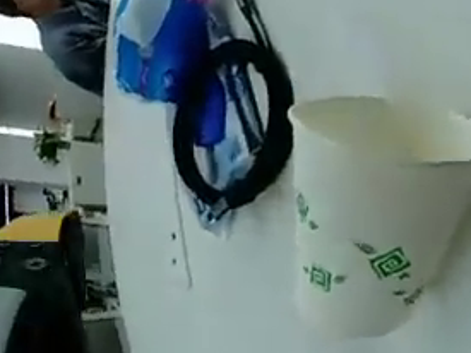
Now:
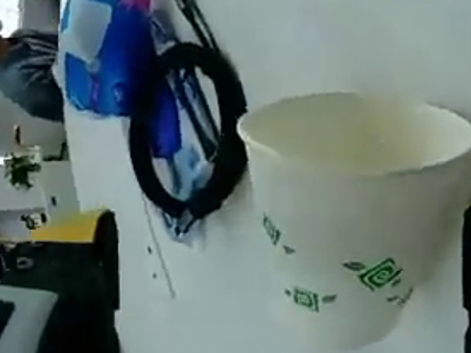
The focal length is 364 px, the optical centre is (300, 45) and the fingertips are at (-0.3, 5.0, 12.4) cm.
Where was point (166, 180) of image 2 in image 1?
[205, 169]
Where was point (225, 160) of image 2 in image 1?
[266, 155]
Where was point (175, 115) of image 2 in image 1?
[222, 107]
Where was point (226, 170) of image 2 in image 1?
[266, 165]
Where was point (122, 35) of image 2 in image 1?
[178, 25]
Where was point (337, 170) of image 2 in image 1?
[377, 157]
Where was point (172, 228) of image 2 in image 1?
[203, 215]
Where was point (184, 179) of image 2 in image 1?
[222, 169]
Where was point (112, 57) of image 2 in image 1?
[165, 45]
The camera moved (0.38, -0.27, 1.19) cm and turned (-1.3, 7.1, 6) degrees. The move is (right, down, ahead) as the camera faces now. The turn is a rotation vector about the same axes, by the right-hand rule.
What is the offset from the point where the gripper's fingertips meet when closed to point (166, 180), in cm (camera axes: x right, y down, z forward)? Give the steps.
In image 1: (205, 169)
Lens distortion: too large to triangulate
Estimated depth ≈ 27.3 cm
Right of the camera ≈ -11.1 cm
Down from the camera ≈ 11.2 cm
From the fingertips = (right, down, depth) - fingertips = (-11.1, 11.2, 27.3) - (-0.3, 5.0, 12.4) = (-10.8, 6.2, 14.9) cm
Between the fingers? no
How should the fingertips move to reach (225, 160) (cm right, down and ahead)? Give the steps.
In image 1: (266, 155)
Lens distortion: small
With the camera's turn undone = (266, 155) rotated by (1.3, -7.1, -6) degrees = (232, 153)
Shift in x = 232 - 225 = 7 px, too small to triangulate
Estimated depth ≈ 21.8 cm
Right of the camera ≈ -4.7 cm
Down from the camera ≈ 7.2 cm
From the fingertips = (right, down, depth) - fingertips = (-4.7, 7.2, 21.8) - (-0.3, 5.0, 12.4) = (-4.4, 2.2, 9.4) cm
Between the fingers? no
